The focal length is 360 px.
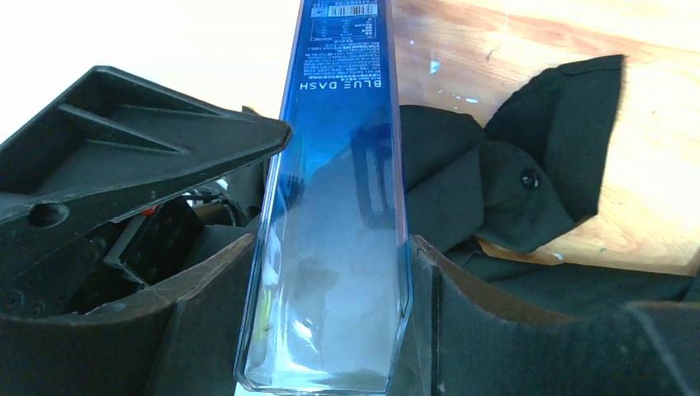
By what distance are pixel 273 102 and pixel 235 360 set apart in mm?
339

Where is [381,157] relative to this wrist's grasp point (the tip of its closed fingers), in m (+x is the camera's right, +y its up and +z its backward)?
(0.021, 0.036, -0.003)

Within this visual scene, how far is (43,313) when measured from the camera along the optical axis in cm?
13.3

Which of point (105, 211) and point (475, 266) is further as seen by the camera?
point (475, 266)

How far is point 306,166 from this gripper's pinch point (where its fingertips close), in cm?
3.4

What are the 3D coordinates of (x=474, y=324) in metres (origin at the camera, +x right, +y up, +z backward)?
(0.026, -0.026, -0.071)

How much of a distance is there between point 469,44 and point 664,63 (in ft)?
0.369

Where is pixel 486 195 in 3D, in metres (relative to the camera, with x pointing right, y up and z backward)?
(0.092, 0.001, -0.234)

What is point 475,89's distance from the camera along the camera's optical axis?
25.9 cm

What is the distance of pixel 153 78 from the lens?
611mm

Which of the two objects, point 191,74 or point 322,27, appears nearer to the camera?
point 322,27

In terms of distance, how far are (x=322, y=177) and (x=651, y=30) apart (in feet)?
0.654

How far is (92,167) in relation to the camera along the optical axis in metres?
0.125

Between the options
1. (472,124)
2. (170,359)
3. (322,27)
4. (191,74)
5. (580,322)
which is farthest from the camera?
(191,74)

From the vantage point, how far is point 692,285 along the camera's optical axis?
18.7 cm

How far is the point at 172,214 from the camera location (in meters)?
0.195

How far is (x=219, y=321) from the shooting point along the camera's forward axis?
0.331 ft

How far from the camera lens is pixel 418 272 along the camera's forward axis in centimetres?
12.2

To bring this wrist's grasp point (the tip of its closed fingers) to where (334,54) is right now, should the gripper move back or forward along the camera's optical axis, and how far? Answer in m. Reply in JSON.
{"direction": "forward", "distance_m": 0.038}

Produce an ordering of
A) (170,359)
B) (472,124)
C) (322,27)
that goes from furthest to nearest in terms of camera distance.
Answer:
(472,124) > (322,27) > (170,359)

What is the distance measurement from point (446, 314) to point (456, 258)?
0.174 metres

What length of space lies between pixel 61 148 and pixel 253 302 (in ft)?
0.291

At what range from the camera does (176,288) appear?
87 millimetres

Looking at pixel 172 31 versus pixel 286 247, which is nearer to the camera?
pixel 286 247

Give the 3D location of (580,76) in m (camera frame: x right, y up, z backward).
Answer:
(0.141, 0.072, -0.212)

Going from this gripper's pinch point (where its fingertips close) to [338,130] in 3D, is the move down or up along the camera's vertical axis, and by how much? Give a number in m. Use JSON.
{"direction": "up", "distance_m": 0.049}

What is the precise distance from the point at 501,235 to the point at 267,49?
0.318 m
